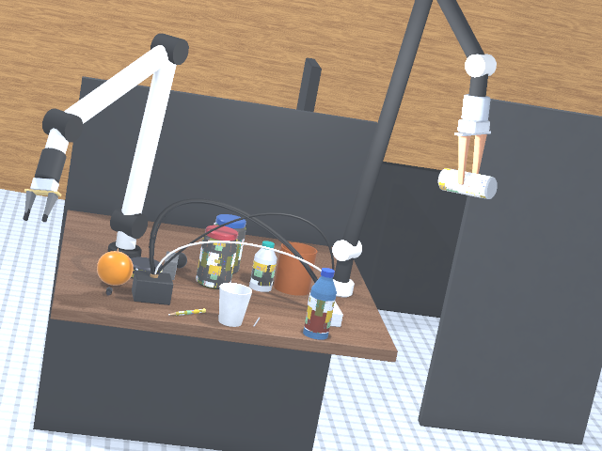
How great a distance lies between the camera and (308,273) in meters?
3.296

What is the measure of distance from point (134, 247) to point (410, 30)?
0.858m

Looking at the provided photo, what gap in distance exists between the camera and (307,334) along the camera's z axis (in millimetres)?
3153

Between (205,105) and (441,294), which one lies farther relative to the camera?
(441,294)

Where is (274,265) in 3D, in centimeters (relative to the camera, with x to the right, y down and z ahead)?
(-6.5, 9.8, 339.3)

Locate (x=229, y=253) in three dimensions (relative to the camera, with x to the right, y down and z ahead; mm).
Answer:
(-170, 67, 3332)

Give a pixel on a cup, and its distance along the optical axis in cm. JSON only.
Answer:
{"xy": [233, 303], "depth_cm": 310.4}

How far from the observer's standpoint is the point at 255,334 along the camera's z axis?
312.0cm

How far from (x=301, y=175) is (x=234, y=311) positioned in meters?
0.787

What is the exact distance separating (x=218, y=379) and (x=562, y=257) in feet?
3.843

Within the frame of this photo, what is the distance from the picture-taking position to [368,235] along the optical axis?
540.5 centimetres

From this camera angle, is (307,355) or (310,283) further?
(307,355)

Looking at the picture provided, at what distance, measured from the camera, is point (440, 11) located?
19.500ft

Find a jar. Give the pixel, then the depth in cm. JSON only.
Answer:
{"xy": [216, 257], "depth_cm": 332.4}

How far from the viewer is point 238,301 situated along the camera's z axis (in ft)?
10.179

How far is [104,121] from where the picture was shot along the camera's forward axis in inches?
145.85

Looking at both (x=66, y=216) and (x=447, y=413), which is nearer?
(x=66, y=216)

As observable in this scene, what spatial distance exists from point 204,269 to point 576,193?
145.0 cm

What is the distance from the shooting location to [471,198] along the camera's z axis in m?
4.252
